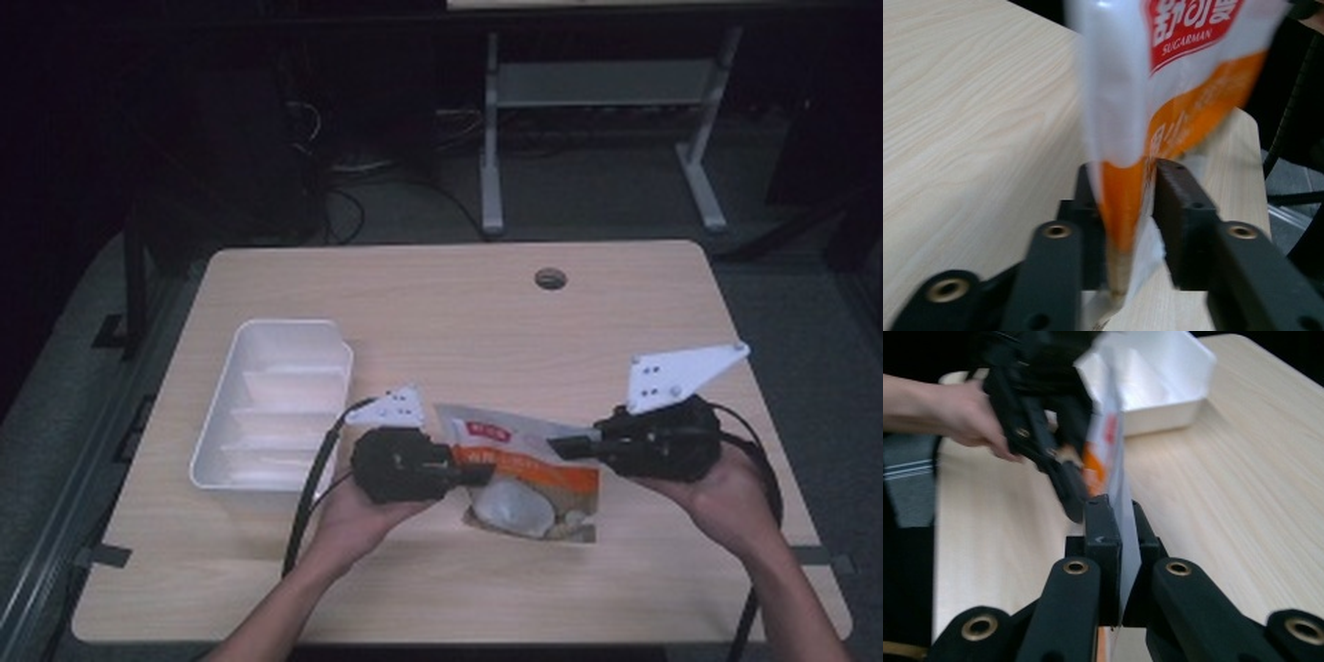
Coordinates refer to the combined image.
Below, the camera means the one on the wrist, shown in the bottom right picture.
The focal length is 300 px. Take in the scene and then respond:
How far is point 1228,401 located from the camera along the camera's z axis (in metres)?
0.479

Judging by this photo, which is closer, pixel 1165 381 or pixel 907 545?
pixel 907 545

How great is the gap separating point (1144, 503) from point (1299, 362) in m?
1.321

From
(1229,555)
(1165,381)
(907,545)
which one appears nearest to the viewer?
(1229,555)

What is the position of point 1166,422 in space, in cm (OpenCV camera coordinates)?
(8.2, -9.7, 40.2)

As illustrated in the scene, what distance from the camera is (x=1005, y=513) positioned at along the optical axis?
32.4 cm

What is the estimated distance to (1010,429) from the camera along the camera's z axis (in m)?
0.196

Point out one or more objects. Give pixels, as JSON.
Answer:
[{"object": "bag", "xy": [1112, 421]}]

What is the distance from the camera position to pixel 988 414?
238 mm

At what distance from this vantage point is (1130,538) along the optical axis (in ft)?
0.263

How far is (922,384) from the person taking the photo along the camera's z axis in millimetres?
269

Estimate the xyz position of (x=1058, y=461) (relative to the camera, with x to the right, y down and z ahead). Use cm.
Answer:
(-3.0, -2.4, 19.9)

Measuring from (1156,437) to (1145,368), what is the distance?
121mm

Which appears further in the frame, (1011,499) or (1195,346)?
(1195,346)

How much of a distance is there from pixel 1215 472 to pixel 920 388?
0.334m

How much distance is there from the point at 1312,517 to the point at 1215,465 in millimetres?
114

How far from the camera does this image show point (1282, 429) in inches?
17.27

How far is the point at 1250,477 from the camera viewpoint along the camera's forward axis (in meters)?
0.373
